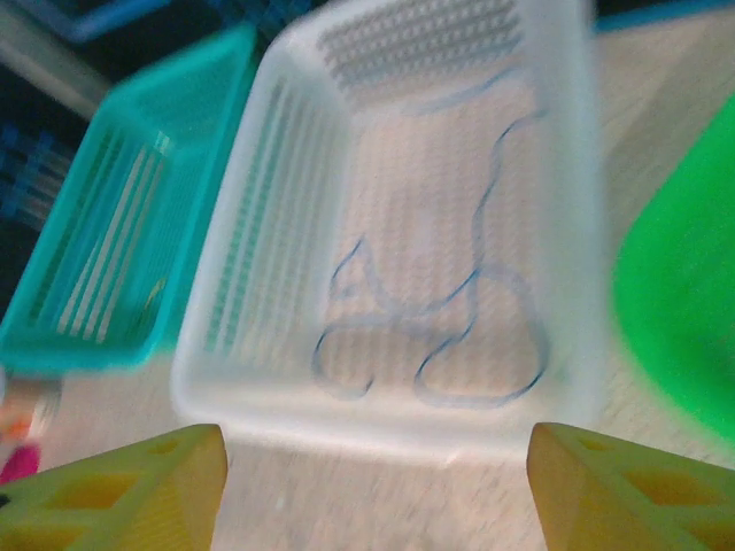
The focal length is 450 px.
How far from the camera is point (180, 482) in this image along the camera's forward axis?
0.075 meters

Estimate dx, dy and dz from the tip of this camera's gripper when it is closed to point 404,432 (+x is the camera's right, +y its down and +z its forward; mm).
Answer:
(15, 36, 117)

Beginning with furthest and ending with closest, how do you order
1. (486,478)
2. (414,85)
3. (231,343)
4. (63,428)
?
(63,428), (414,85), (231,343), (486,478)

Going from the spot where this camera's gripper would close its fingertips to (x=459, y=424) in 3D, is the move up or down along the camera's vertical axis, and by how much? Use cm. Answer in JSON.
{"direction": "down", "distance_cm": 3.1}

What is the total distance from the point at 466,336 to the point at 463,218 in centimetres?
9.7

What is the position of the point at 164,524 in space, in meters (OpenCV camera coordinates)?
(-0.032, 0.038, 0.070)

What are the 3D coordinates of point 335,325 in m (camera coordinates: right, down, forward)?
(-0.028, 0.038, 0.376)

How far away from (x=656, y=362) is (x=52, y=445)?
0.605 m

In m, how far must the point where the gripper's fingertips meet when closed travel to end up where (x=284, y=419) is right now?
0.165

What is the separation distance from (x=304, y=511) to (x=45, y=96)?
2.283 ft

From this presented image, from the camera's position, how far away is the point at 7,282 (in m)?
0.631

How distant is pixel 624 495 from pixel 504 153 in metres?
0.331

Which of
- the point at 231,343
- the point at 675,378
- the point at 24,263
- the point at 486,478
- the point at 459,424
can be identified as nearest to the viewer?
the point at 675,378

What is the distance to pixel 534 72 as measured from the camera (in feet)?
1.190

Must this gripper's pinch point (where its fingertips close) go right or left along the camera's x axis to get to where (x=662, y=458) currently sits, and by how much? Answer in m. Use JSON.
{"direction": "right", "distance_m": 0.047}

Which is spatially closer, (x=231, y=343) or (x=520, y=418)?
(x=520, y=418)

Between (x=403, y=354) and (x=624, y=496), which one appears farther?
(x=403, y=354)

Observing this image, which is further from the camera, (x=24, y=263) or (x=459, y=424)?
(x=24, y=263)

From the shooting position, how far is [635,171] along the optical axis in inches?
12.33

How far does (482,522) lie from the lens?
273 mm

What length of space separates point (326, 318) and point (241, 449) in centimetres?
13.3

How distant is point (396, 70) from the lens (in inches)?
16.24

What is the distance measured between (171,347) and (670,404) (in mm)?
314

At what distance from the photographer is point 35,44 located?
0.617m

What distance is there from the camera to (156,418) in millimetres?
446

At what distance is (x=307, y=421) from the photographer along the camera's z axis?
238 millimetres

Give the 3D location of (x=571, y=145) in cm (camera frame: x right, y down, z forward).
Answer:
(10.3, -6.9, 22.8)
